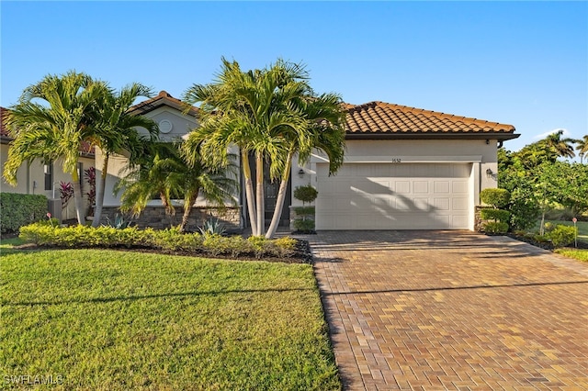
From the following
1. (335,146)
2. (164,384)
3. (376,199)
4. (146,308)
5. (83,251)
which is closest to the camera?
(164,384)

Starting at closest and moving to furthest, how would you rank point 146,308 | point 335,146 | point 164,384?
point 164,384, point 146,308, point 335,146

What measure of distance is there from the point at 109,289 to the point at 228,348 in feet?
9.10

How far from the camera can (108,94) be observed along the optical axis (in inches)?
395

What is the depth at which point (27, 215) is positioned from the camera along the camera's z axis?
41.4ft

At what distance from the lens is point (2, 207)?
37.9 ft

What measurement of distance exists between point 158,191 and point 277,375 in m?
8.13

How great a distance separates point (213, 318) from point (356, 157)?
9.82m

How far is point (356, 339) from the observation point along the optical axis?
4.68 m

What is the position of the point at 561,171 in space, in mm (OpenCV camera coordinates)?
(8422, -766, 12391)

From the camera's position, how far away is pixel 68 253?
806 centimetres

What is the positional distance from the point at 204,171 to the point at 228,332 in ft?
23.0

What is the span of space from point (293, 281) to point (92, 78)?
7606mm

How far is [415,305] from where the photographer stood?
19.5ft

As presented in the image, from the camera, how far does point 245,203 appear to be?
47.9 ft

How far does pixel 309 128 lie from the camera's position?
29.2 ft

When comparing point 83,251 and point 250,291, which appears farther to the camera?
point 83,251

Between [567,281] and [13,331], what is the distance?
349 inches

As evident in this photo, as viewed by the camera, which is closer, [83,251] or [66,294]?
[66,294]

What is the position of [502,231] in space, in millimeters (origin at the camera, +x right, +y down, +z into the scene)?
(6771, 1181, 12820)

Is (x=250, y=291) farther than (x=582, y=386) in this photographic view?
Yes

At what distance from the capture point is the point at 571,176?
481 inches

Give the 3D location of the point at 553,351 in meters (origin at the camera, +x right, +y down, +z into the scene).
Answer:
(2.89, 1.73, 4.39)
